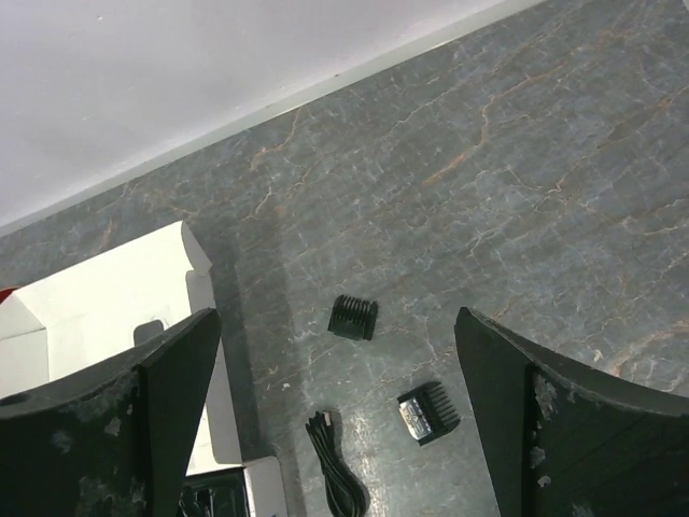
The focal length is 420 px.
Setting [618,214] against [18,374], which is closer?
[618,214]

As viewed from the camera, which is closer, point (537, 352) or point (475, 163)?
point (537, 352)

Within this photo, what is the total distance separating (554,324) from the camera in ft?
1.293

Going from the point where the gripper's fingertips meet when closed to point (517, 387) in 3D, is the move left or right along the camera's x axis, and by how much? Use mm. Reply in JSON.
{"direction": "right", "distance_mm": 43}

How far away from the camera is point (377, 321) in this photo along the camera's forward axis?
1.499 feet

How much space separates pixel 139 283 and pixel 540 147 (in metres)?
0.468

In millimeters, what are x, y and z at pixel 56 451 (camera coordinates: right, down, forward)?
(-44, 30, 64)

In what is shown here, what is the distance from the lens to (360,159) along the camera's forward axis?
510 millimetres

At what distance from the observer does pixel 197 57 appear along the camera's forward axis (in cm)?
49.7

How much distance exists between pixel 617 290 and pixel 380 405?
251 mm

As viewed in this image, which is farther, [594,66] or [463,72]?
[463,72]

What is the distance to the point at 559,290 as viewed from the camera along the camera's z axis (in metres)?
0.399

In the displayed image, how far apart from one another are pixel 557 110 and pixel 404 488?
416 millimetres

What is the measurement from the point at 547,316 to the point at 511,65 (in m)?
0.281

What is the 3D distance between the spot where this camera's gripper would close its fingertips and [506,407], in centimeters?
6.3

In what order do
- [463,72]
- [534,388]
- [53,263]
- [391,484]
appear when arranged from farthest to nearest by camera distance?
1. [53,263]
2. [463,72]
3. [391,484]
4. [534,388]

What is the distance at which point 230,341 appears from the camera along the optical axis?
517 millimetres

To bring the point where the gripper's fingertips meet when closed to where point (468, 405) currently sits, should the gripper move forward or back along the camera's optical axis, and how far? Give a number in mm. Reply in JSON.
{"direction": "forward", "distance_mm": 256}

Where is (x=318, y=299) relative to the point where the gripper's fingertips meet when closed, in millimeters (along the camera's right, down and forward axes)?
(-26, 26, 339)

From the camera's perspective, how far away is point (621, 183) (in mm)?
401

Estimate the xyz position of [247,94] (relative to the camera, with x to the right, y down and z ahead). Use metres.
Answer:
(-0.129, -0.223, 0.566)

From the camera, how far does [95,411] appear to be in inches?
2.94

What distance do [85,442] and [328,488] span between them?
40.2cm

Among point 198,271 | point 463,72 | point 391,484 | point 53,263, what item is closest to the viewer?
point 391,484

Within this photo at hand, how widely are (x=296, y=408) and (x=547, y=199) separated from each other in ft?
1.133

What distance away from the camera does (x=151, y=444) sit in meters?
0.096

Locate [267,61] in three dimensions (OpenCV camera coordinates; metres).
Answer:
(-0.093, -0.246, 0.522)
